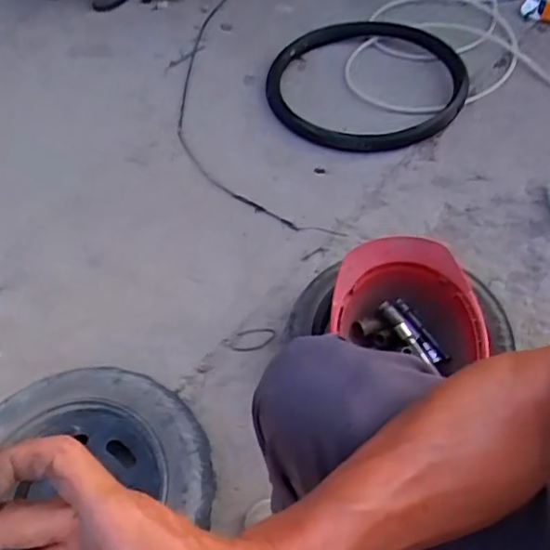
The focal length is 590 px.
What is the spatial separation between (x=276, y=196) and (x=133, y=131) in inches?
15.83

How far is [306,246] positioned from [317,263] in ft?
0.157

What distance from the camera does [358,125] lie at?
1.268 meters

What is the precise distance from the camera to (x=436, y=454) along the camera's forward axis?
353mm

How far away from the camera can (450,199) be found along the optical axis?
1168 mm

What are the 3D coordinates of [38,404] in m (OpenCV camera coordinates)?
(-0.356, 0.195, 0.887)

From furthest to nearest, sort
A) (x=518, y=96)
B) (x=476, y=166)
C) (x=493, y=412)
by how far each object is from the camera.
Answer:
1. (x=518, y=96)
2. (x=476, y=166)
3. (x=493, y=412)

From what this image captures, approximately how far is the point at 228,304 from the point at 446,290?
1.286ft

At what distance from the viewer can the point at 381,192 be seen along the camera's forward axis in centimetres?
119.9

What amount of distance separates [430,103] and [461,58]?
0.216m

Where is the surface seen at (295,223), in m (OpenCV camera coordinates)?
(0.041, -0.102, 1.168)

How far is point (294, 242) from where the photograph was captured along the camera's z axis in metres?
1.141

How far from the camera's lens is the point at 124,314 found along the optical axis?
1.064 metres

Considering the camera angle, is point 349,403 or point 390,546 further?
point 349,403

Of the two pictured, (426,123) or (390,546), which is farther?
(426,123)

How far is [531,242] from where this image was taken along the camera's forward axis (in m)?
1.120

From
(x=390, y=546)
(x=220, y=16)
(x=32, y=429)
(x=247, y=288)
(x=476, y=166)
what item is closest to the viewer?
(x=390, y=546)

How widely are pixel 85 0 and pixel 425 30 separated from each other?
3.024ft

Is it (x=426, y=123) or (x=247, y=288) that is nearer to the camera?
(x=247, y=288)

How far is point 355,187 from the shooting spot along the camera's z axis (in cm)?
122.5

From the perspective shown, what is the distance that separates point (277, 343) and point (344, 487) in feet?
2.243

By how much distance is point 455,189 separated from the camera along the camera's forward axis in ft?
3.930

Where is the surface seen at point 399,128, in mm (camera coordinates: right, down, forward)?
(268, -313, 1262)
